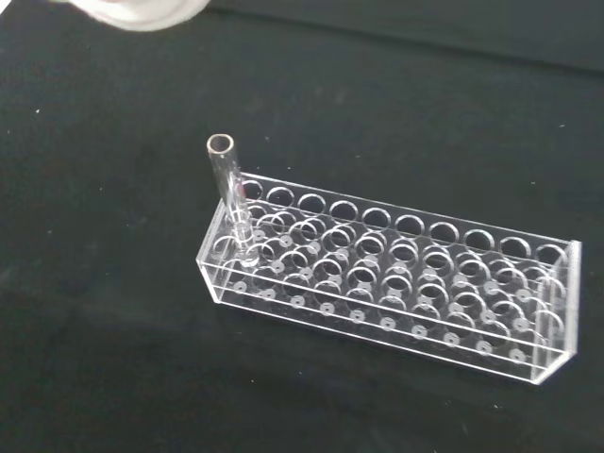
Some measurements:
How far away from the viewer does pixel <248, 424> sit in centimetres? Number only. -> 40.8
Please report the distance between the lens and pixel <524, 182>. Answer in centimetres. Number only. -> 50.9
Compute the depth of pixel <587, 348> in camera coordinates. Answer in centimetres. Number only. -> 43.2
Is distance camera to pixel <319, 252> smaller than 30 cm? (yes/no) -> no
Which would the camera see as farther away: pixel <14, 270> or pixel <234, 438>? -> pixel <14, 270>
